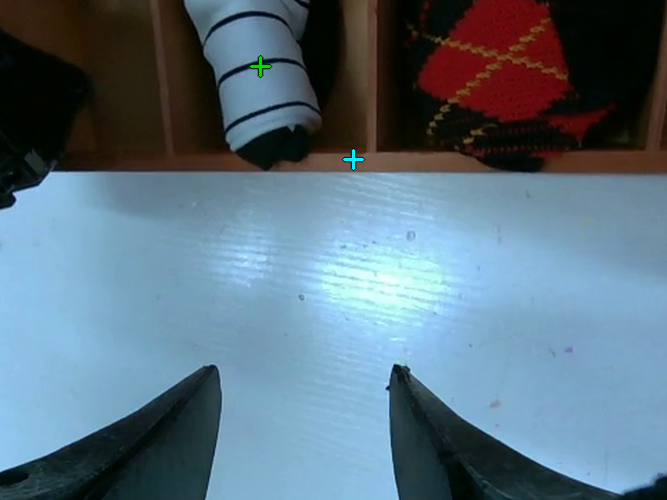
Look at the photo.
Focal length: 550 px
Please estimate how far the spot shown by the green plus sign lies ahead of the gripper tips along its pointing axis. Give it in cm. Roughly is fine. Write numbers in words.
Ten centimetres.

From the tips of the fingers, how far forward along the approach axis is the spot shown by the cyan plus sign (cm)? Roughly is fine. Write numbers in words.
Eight centimetres.

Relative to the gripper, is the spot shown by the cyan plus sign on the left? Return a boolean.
False

